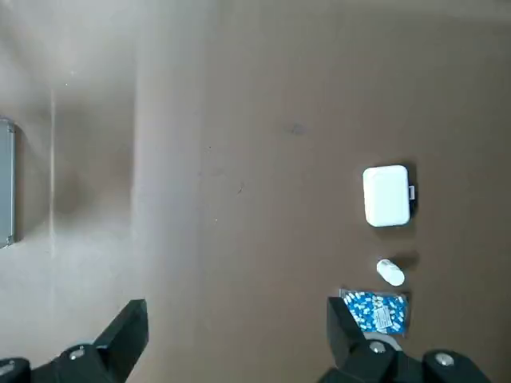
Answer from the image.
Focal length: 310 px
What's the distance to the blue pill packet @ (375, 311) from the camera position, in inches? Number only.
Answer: 23.6
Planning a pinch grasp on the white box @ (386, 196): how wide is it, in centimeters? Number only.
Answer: 7.7
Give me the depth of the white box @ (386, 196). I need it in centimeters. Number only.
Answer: 54.9
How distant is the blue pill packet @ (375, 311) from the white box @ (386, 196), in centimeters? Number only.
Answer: 23.1
